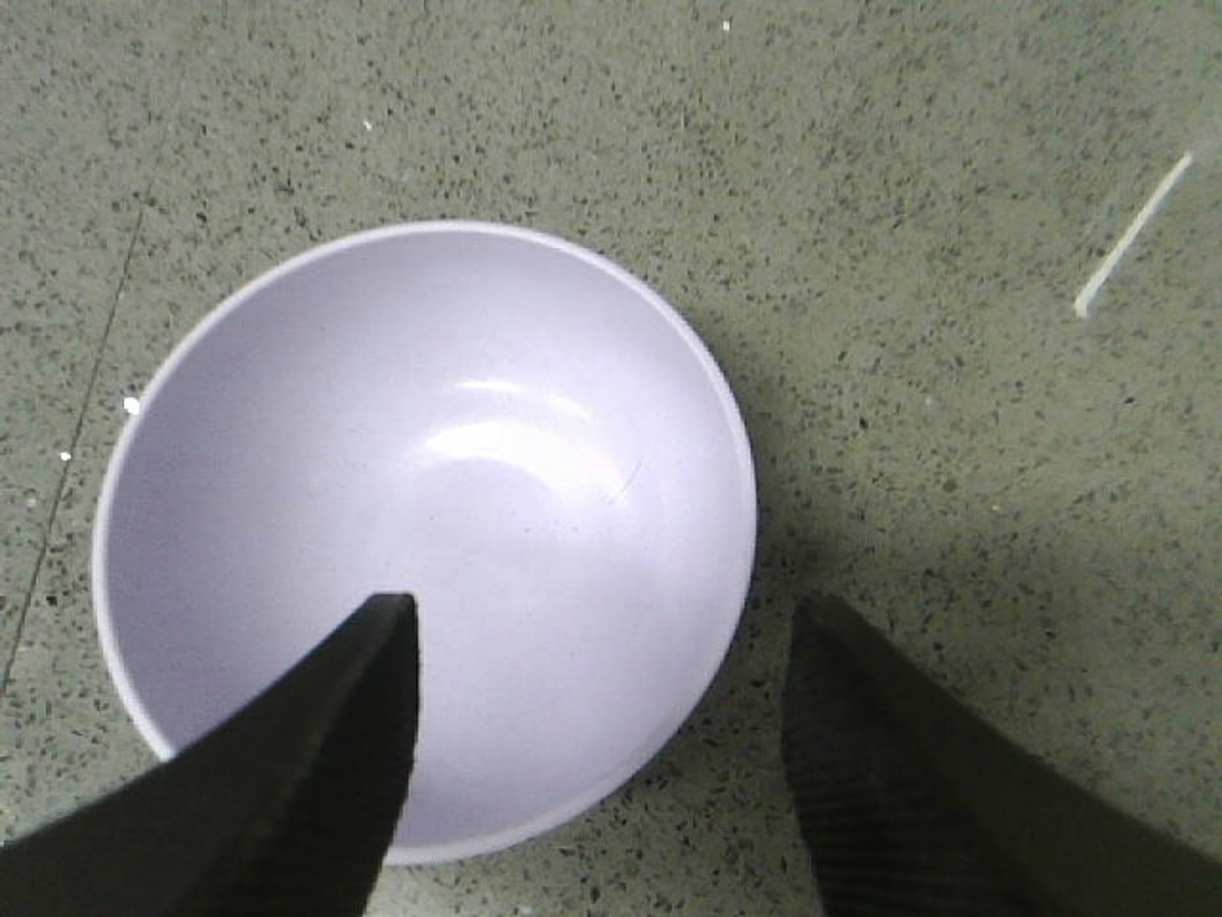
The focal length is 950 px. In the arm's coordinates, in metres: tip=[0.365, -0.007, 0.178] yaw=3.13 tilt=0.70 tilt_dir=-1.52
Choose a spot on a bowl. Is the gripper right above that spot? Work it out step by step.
Bowl: at (442, 440)
Spot straight below the gripper: (622, 697)
Error right in the image ≈ -0.048 m
Error up in the image ≈ 0.065 m
Image right, in the arm's axes = (cos(yaw), sin(yaw)) = (cos(3.13), sin(3.13)) = (-1.000, 0.012)
Image up, in the arm's axes = (-sin(yaw), cos(yaw)) = (-0.012, -1.000)
Move = error right * image right + error up * image up = -0.048 * (-1.000, 0.012) + 0.065 * (-0.012, -1.000) = (0.047, -0.066) m
Goal = tip + move = (0.365, -0.007) + (0.047, -0.066) = (0.412, -0.073) m
Distance to move = sqrt(0.047^2 + (-0.066)^2) = 0.081 m
Lined up (within 0.02 m)? 0.081 >= 0.02, so no
